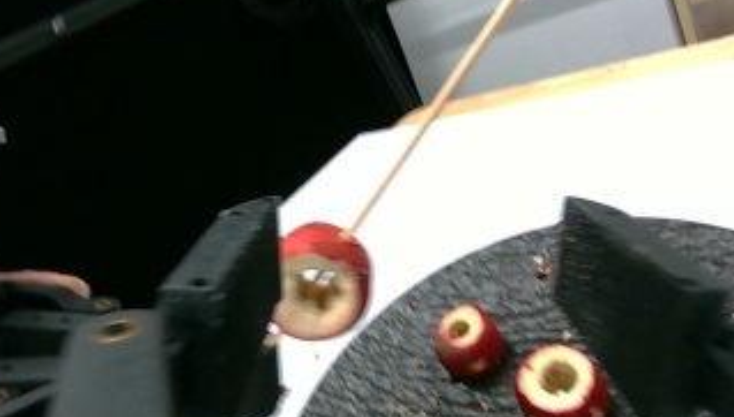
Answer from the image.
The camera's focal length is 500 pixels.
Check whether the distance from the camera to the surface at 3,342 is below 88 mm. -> Nope.
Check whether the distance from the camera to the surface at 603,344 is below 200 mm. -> Yep.
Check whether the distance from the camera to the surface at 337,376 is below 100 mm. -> Nope.
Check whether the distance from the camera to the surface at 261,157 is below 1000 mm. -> Nope.
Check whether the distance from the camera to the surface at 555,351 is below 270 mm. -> Yep.
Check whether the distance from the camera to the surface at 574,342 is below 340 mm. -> Yep.
